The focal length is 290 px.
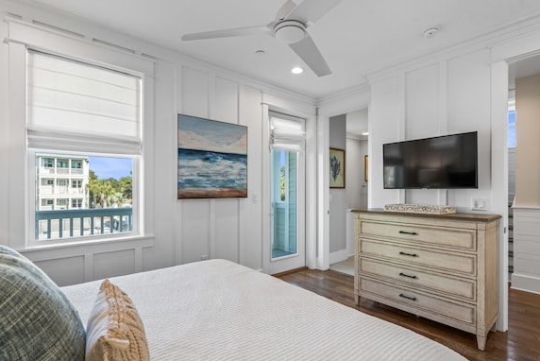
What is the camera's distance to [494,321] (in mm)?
2428

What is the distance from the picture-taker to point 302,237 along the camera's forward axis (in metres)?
4.62

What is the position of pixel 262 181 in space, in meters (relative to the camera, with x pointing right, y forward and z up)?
(-0.09, 3.93, -0.02)

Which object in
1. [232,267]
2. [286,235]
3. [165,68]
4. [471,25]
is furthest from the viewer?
[286,235]

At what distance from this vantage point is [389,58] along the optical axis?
3.21m

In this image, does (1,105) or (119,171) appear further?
(119,171)

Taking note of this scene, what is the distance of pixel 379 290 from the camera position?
2934mm

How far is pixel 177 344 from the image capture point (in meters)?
1.10

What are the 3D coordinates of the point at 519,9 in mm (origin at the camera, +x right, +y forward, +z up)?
(2038, 2342, 1388)

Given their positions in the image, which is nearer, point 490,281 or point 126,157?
point 490,281

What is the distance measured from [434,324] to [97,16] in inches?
160

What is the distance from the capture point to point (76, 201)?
2.64 meters

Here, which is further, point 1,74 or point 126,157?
point 126,157

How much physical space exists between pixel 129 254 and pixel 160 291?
1312 millimetres

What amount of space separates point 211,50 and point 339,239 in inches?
145

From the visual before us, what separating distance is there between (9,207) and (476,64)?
425 centimetres

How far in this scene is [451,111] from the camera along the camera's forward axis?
9.71 ft

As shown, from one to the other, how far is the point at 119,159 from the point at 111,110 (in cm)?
46

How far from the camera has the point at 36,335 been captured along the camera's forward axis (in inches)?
26.8

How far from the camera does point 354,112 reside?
5127 mm

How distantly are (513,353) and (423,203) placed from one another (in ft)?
4.85

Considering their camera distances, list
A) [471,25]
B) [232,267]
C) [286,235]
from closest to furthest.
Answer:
[232,267] < [471,25] < [286,235]

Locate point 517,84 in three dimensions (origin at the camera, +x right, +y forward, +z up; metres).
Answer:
(3.09, 3.55, 1.19)
